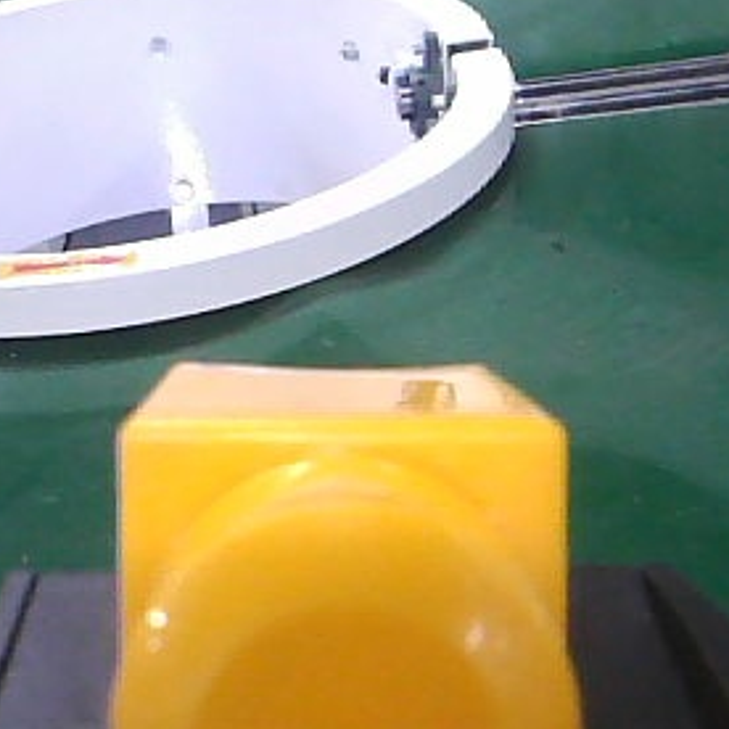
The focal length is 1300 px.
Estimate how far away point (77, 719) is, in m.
0.10
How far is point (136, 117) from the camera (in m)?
1.29
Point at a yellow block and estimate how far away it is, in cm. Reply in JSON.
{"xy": [347, 695], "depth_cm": 8.0}
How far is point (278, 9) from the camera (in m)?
1.23
